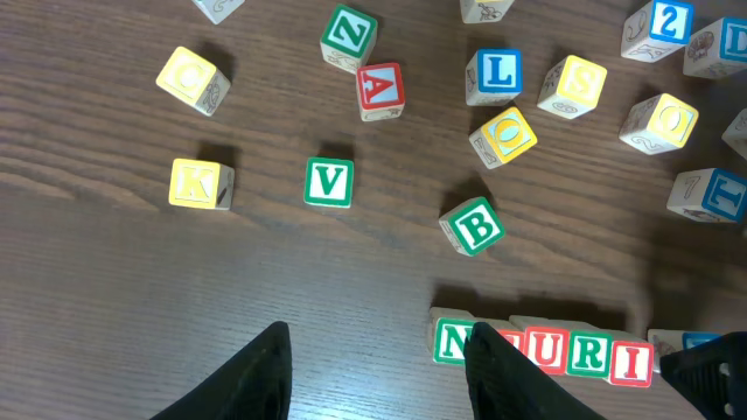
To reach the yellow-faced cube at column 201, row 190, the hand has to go left.
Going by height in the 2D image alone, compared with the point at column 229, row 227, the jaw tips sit lower.
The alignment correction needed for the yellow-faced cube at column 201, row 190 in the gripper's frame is 11.2 centimetres to the left and 2.3 centimetres down.
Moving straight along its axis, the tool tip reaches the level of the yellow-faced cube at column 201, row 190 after 15.2 centimetres.
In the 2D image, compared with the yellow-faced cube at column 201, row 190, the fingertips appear lower.
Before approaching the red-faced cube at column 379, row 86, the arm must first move 0.3 centimetres to the right and 3.5 centimetres up.
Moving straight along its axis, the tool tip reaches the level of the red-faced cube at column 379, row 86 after 19.0 centimetres.
